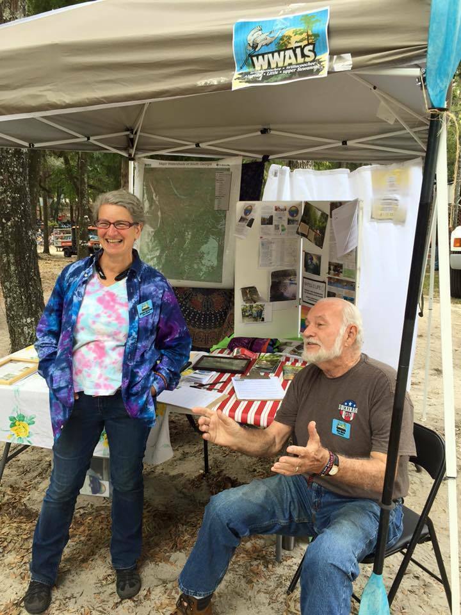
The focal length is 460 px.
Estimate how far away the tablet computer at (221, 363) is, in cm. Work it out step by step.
Edge pixels: (196, 361), (248, 366)
True size: about 32.1 cm
Size in pixels = sqrt((248 - 196)^2 + (366 - 361)^2) = 52 px
Depth = focal length * true size / size in pixels = 460 * 32.1 / 52 = 284.0 cm
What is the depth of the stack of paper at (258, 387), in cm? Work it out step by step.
Edge pixels: (234, 389), (282, 388)
True size: about 25.6 cm
Size in pixels = sqrt((282 - 234)^2 + (389 - 388)^2) = 48 px
Depth = focal length * true size / size in pixels = 460 * 25.6 / 48 = 245.3 cm
